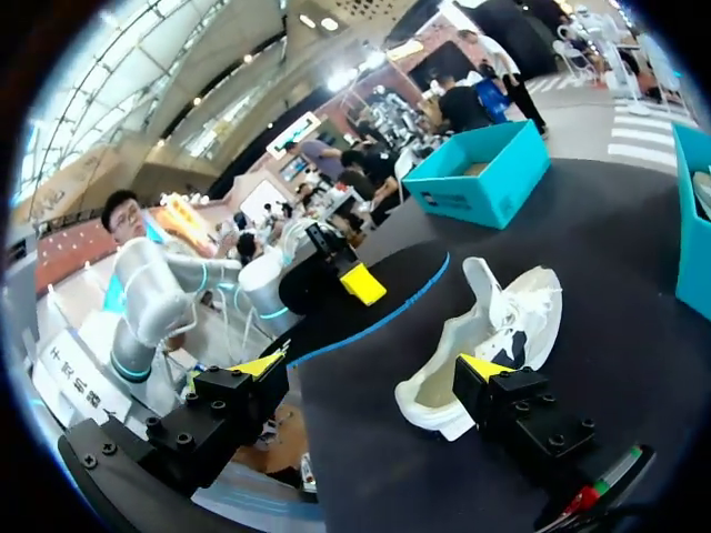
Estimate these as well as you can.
The depth of point x=400, y=301 is 18.6 cm.
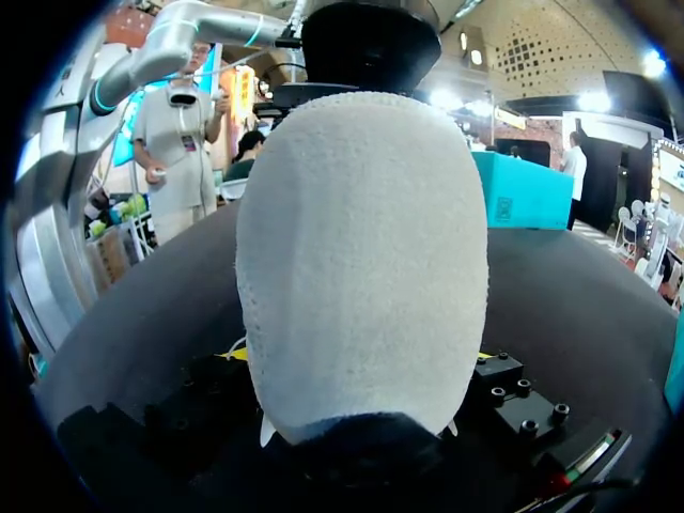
The depth of point x=245, y=360 is 7.5 cm.
